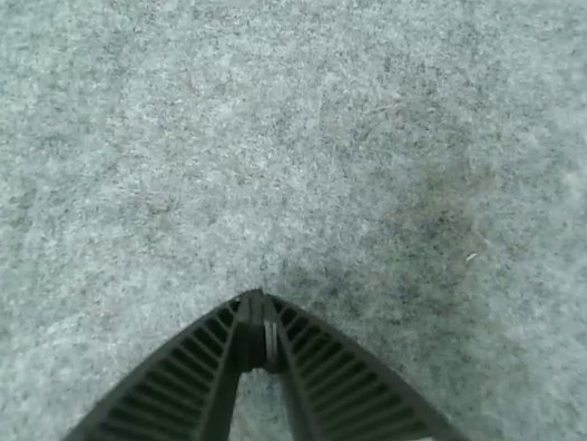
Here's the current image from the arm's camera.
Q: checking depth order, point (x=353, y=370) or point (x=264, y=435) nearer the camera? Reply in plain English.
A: From the camera's viewpoint, the closer of point (x=353, y=370) and point (x=264, y=435) is point (x=353, y=370).
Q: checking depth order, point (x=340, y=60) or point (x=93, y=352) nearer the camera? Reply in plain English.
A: From the camera's viewpoint, the closer of point (x=340, y=60) and point (x=93, y=352) is point (x=93, y=352).
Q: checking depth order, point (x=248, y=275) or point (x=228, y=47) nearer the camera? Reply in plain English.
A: From the camera's viewpoint, the closer of point (x=248, y=275) and point (x=228, y=47) is point (x=248, y=275).
